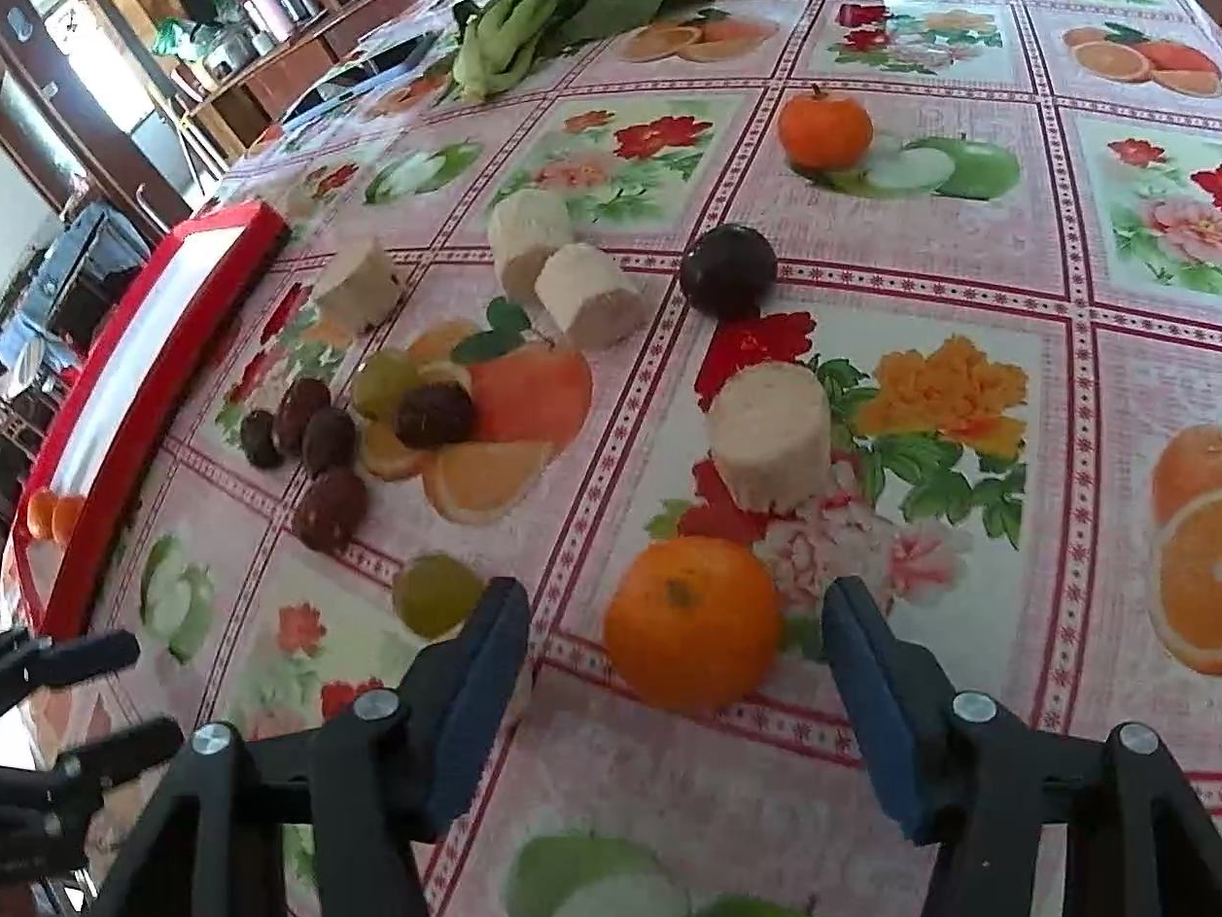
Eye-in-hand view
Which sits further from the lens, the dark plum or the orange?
Of the orange and the dark plum, the one sitting further away is the dark plum.
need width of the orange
The breadth of the orange is about 3.4 centimetres.
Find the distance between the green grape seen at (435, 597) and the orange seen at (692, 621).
Measured point to point, the green grape and the orange are 6.7 centimetres apart.
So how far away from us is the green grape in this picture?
The camera sees the green grape at a depth of 13.2 centimetres.
